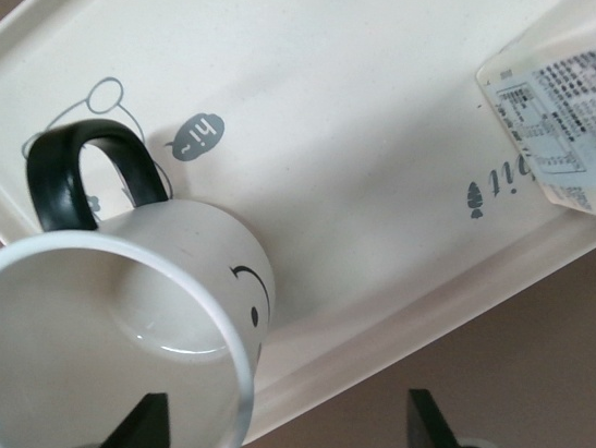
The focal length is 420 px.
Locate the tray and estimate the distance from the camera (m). 378,140, 0.190 meters
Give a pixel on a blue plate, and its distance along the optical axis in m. The camera can't see the blue plate from here.
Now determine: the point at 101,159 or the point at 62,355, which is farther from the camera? The point at 101,159
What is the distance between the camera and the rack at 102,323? There isn't a rack in this view.
